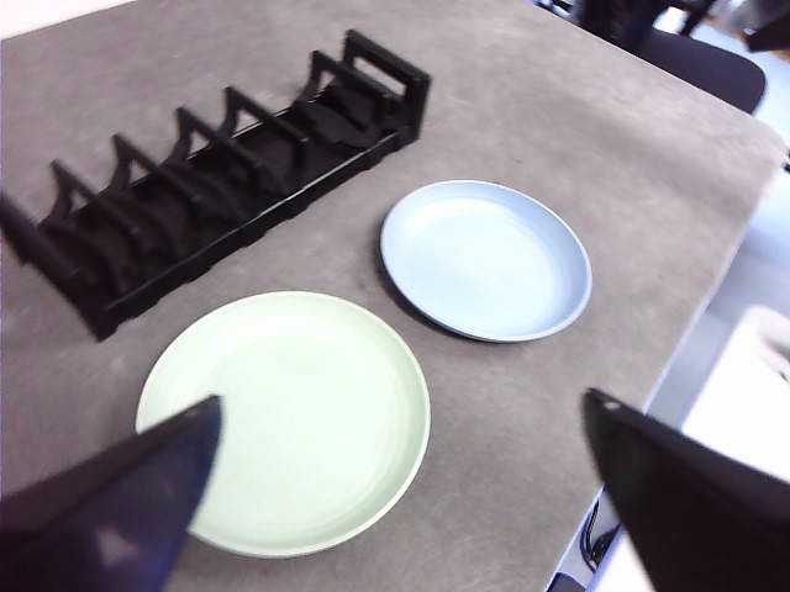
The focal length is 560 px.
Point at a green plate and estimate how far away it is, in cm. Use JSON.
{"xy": [288, 417], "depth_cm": 41.3}
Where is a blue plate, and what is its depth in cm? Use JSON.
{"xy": [484, 255], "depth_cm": 55.4}
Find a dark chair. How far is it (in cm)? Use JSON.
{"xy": [704, 62], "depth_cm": 162.9}
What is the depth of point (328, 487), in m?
0.39
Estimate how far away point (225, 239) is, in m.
0.49
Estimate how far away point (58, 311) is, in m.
0.44
